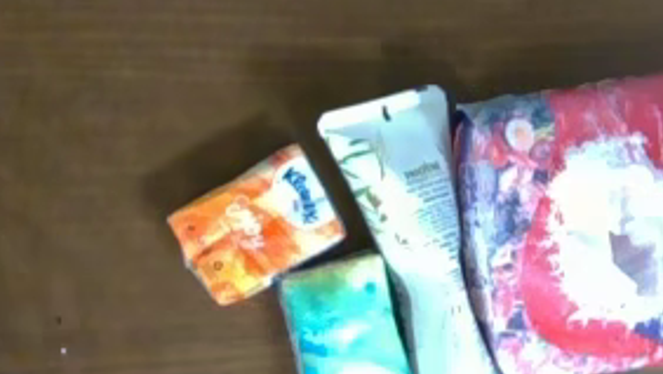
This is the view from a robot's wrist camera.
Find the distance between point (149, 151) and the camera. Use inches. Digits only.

15.5

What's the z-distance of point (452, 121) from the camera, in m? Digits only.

0.400

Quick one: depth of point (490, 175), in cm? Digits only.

35.0

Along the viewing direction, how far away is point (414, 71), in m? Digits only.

0.403

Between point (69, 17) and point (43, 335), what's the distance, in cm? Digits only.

16.5

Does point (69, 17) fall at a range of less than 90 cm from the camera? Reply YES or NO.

YES

